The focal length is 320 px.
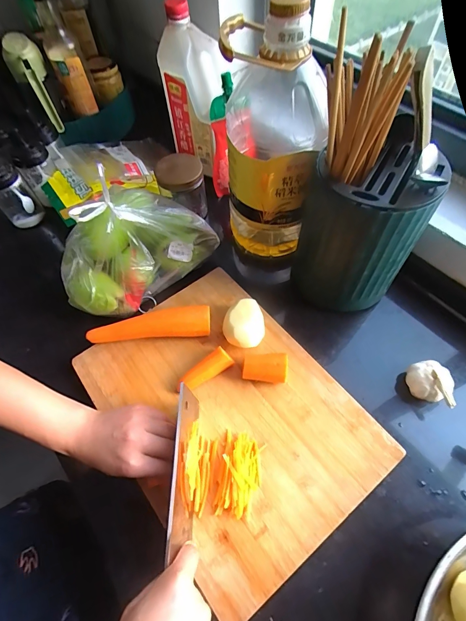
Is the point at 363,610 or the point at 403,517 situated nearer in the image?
the point at 363,610

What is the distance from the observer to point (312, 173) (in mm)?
445

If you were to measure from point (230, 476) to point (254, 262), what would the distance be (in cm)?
35.9

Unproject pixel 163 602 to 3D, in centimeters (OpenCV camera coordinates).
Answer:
(-5.3, 22.1, 24.6)

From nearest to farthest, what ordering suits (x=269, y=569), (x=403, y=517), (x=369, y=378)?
(x=269, y=569) < (x=403, y=517) < (x=369, y=378)

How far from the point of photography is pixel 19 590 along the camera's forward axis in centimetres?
39.5

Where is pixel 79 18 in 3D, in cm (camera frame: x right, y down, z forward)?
(-31.2, -59.2, 65.8)

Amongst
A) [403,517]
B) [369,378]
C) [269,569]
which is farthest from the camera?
[369,378]

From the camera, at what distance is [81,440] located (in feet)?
1.150

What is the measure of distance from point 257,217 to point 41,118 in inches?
17.02

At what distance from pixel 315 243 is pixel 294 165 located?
10.6 centimetres

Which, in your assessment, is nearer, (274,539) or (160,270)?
(274,539)

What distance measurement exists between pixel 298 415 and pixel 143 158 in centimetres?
63.7

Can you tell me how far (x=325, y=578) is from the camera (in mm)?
354

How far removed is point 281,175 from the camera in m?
0.433

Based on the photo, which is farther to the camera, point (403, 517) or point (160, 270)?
point (160, 270)

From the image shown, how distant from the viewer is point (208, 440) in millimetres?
406

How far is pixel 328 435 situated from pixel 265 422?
0.078 metres

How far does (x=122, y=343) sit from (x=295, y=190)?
0.331m

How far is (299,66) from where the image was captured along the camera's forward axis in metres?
0.378

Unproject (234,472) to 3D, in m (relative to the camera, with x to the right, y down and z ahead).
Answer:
(0.002, 0.184, 0.369)

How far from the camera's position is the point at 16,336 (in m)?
0.505

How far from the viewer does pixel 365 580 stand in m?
0.354
